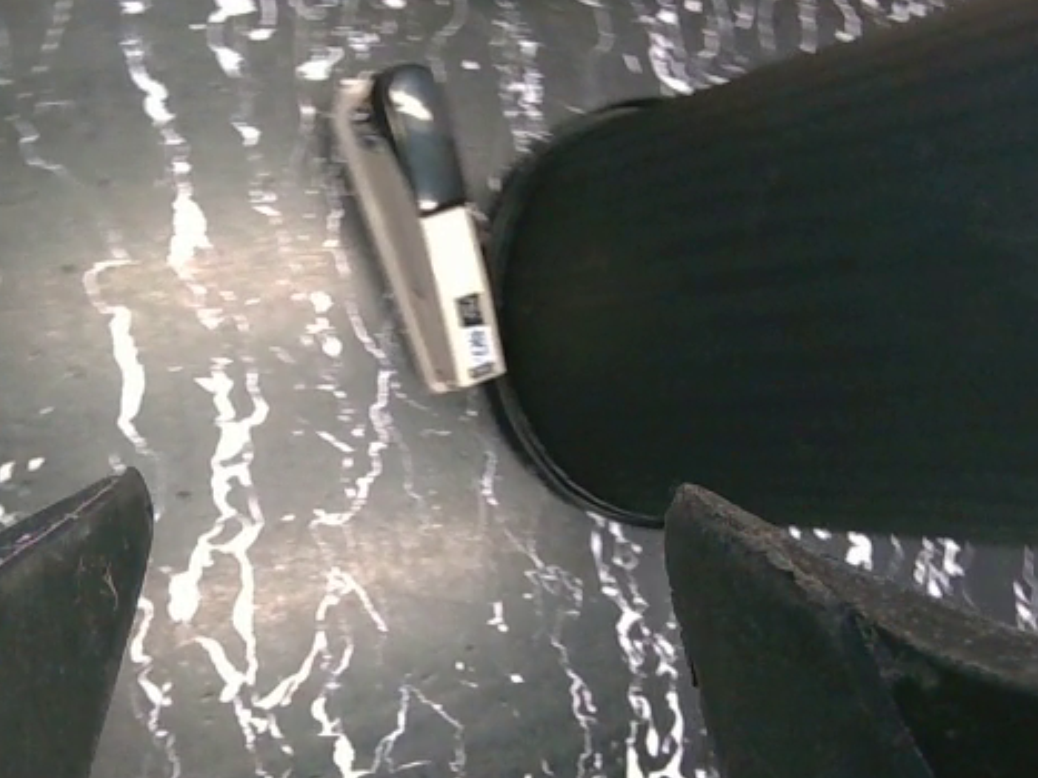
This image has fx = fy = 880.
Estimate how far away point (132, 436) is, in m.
0.376
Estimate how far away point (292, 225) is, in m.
0.404
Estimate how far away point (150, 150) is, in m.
0.379
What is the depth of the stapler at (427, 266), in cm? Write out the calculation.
Actual size ≈ 14.4 cm
Edges: (378, 73), (459, 387)
Size in the image = √((459 − 378)² + (387 − 73)²) = 324 px
Depth = focal length × actual size / size in the image = 880 × 14.4 / 324 = 39.1 cm
